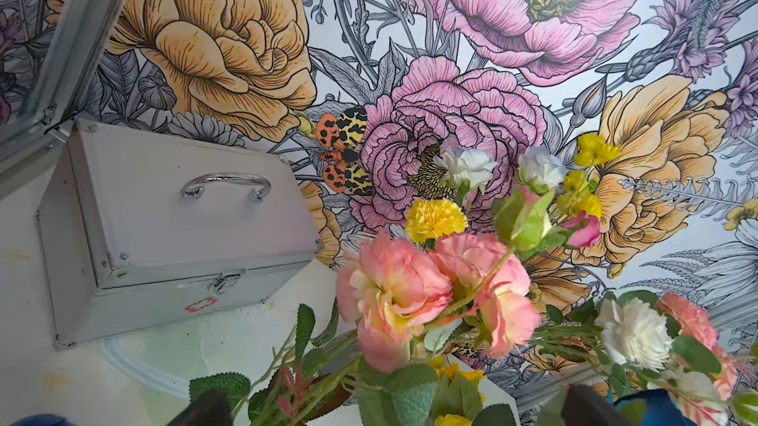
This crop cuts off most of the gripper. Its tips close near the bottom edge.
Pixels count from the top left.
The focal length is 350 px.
end effector to the yellow flower at (436,219) axial = 0.282 m.
left/right shift for the yellow flower at (436,219) = 0.040 m to the right.
